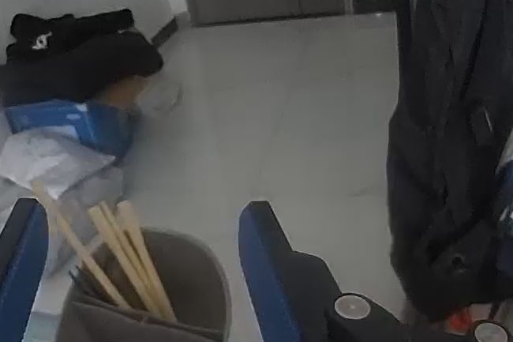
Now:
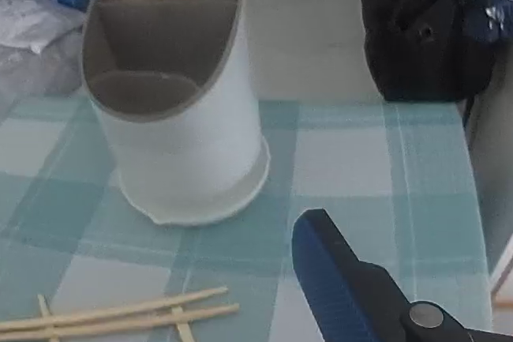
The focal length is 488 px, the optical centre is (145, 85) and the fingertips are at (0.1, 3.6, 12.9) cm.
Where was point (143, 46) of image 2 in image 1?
out of view
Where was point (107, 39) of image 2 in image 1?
[89, 336]
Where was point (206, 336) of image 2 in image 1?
out of view
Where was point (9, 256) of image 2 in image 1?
out of view
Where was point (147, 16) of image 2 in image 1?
[127, 326]
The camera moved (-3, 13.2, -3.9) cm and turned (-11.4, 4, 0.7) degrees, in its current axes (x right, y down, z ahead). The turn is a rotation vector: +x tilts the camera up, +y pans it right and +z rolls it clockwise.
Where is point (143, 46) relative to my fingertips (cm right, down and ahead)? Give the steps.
In image 1: out of view, so can't triangulate
Estimated depth ≈ 32.7 cm
Right of the camera = (x - centre x) × depth / focal length = (143 - 145) × 32.7 / 488 = -0.1 cm
Down from the camera = (y - centre y) × depth / focal length = (46 - 85) × 32.7 / 488 = -2.6 cm
Offset = (right, down, depth) - fingertips = (-0.1, -2.6, 32.7) - (0.1, 3.6, 12.9) = (-0.2, -6.2, 19.8) cm
Is that point where the fingertips would close? no
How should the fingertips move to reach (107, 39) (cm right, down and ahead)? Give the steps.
In image 1: (89, 336)
Lens distortion: too large to triangulate
Estimated depth ≈ 33.3 cm
Right of the camera = (x - centre x) × depth / focal length = (107 - 145) × 33.3 / 488 = -2.6 cm
Down from the camera = (y - centre y) × depth / focal length = (39 - 85) × 33.3 / 488 = -3.1 cm
Offset = (right, down, depth) - fingertips = (-2.6, -3.1, 33.3) - (0.1, 3.6, 12.9) = (-2.7, -6.7, 20.4) cm
Is that point where the fingertips would close? no
